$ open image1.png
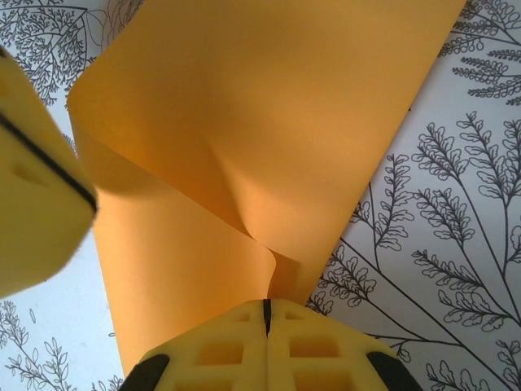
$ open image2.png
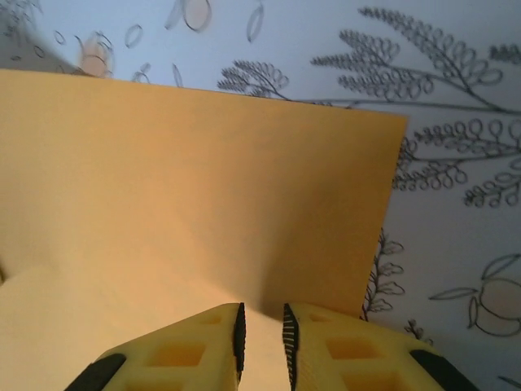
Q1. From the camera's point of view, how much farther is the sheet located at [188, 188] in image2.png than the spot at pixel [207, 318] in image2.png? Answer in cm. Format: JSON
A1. {"estimate_cm": 2.1}

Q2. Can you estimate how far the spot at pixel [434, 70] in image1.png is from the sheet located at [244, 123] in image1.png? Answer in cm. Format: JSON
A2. {"estimate_cm": 5.6}

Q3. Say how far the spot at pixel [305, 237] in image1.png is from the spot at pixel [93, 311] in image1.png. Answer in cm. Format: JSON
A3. {"estimate_cm": 8.3}

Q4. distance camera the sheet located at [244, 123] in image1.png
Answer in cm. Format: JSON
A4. {"estimate_cm": 9.9}

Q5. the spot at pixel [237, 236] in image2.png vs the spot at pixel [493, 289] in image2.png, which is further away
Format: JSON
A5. {"estimate": "spot at pixel [237, 236] in image2.png"}

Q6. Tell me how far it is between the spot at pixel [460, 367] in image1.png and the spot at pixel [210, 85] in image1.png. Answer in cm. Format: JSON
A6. {"estimate_cm": 10.8}

